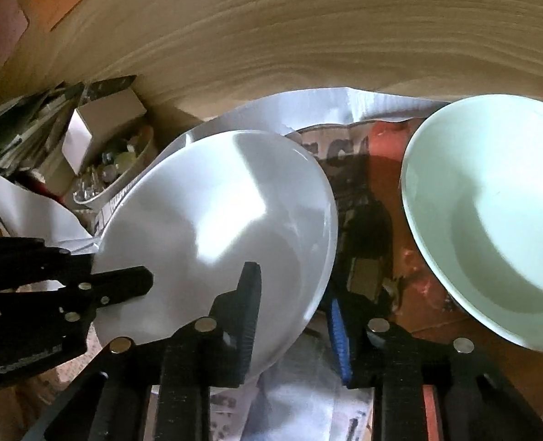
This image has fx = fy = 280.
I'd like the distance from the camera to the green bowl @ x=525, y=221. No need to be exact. 11 centimetres
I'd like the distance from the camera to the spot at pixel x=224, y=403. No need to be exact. 12 centimetres
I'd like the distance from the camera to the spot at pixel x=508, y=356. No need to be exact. 8 centimetres
